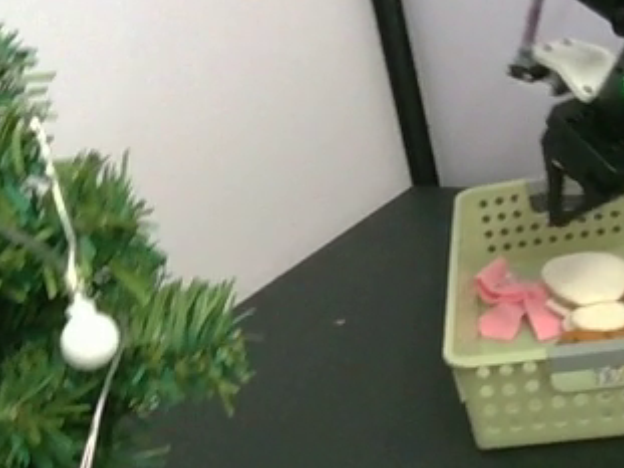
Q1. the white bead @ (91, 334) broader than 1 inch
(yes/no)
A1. No

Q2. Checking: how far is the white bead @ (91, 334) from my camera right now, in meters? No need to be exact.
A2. 0.22 meters

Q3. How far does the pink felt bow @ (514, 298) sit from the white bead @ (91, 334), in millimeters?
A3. 511 millimeters

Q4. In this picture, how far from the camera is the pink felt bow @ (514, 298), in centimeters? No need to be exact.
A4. 69 centimeters

